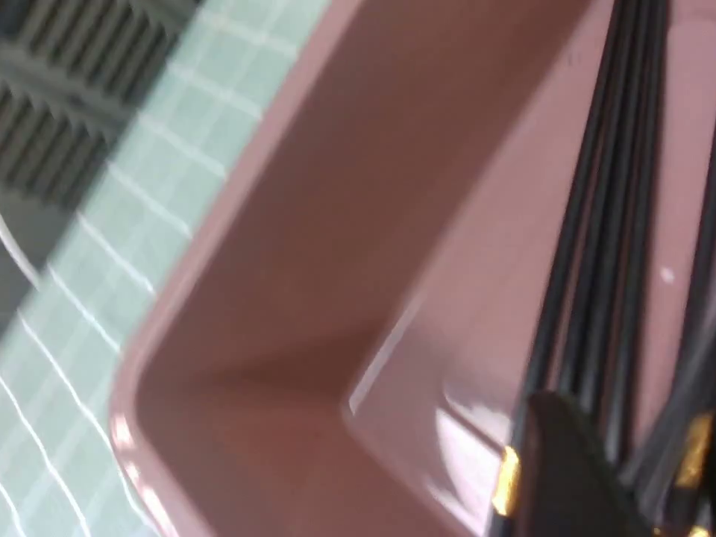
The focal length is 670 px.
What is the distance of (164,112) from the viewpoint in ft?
1.226

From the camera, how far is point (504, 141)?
0.798 ft

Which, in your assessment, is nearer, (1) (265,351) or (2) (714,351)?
(2) (714,351)

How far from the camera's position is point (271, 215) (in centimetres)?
20.0

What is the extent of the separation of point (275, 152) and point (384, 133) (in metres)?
0.038

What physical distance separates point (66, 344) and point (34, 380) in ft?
0.104

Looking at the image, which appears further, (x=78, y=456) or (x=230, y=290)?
(x=78, y=456)

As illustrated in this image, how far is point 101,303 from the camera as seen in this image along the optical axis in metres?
0.360

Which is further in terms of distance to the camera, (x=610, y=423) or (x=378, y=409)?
(x=378, y=409)

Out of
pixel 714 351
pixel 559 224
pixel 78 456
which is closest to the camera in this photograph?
pixel 714 351

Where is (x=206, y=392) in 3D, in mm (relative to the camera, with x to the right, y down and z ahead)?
(-49, 40, 219)

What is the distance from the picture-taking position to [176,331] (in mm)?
201

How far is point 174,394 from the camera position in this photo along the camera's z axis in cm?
21.2

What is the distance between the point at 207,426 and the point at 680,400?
14.1 cm

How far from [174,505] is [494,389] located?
10.6 centimetres

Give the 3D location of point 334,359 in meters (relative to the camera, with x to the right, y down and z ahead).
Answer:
(-0.009, 0.034, 0.247)

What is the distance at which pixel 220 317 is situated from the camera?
0.207 m

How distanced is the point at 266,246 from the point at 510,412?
95 millimetres

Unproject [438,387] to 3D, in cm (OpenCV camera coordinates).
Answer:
(2.8, 4.2, 23.6)

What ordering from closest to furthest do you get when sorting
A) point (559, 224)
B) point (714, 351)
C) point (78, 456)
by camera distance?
point (714, 351) < point (559, 224) < point (78, 456)

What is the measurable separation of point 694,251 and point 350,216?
0.104 metres

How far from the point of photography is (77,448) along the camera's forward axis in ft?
1.123

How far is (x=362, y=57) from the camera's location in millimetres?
193
